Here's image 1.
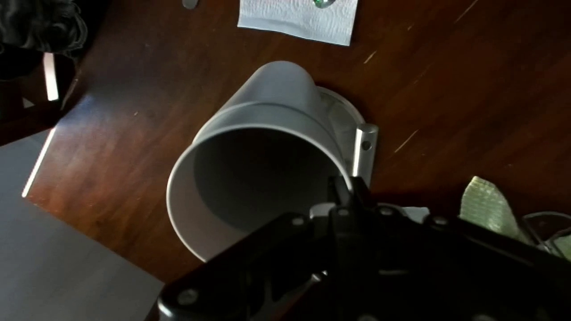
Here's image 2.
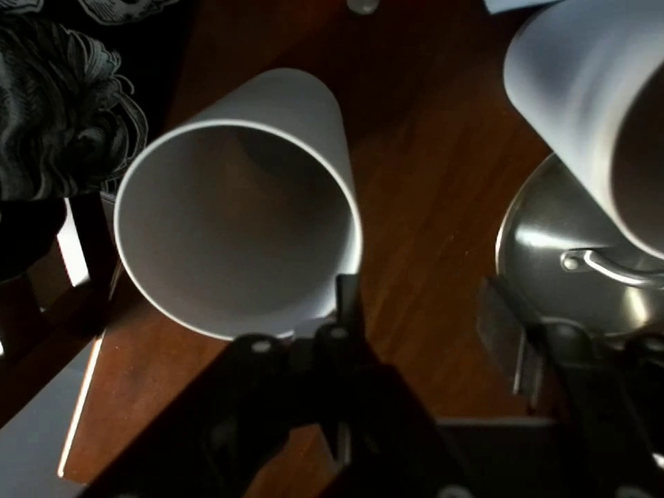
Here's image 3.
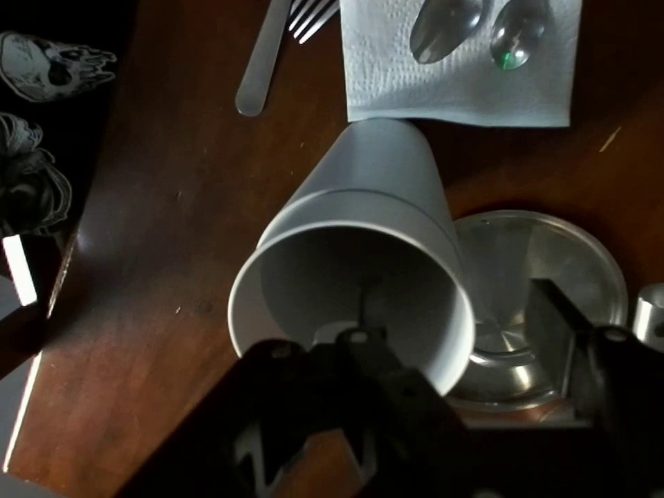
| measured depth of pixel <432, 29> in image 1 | 16 inches |
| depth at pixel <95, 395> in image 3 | 20 inches |
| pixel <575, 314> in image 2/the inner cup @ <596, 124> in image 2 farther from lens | pixel <575, 314> in image 2 |
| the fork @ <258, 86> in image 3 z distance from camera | 13 inches |
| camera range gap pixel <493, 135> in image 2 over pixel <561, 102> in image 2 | 5 inches |
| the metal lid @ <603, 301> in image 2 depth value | 15 inches |
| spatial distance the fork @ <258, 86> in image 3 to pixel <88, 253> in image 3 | 8 inches |
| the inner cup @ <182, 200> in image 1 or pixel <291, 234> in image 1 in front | pixel <291, 234> in image 1 |
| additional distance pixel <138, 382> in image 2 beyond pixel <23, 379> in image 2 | 3 inches |
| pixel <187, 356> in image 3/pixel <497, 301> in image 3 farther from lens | pixel <187, 356> in image 3 |
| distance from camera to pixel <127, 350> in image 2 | 17 inches |
